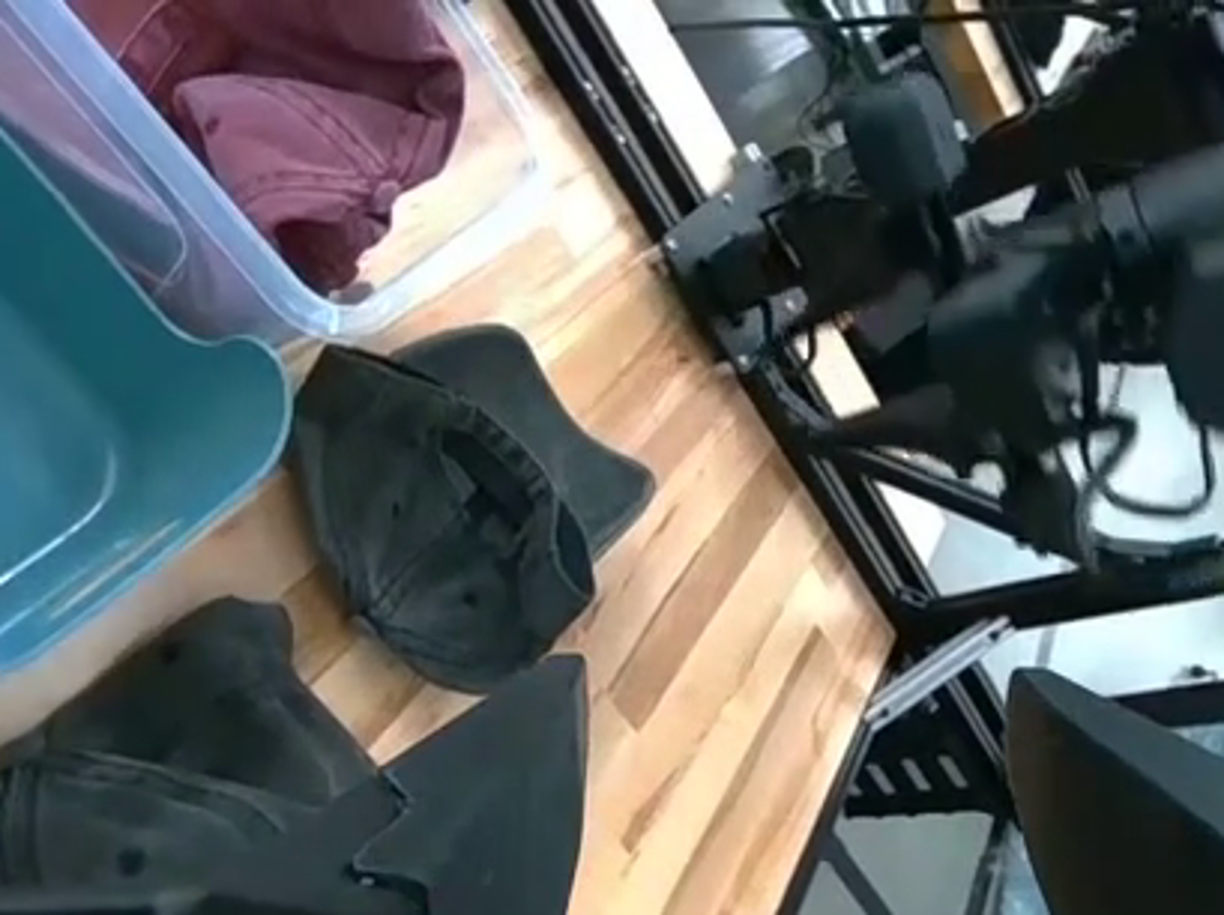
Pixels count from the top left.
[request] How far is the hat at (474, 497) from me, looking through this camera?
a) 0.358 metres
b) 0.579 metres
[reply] b)
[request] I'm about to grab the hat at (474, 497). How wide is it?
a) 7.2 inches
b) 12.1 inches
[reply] a)
